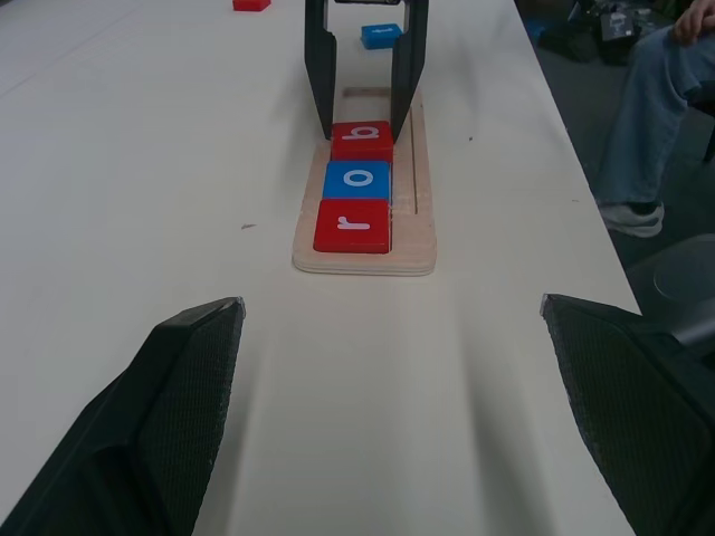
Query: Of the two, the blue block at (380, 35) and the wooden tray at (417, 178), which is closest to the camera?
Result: The wooden tray is closest.
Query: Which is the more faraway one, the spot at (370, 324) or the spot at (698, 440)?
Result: That's the spot at (370, 324).
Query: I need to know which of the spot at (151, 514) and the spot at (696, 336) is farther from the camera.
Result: Farther: the spot at (696, 336)
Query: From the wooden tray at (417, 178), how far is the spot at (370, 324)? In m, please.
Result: I get 0.091 metres.
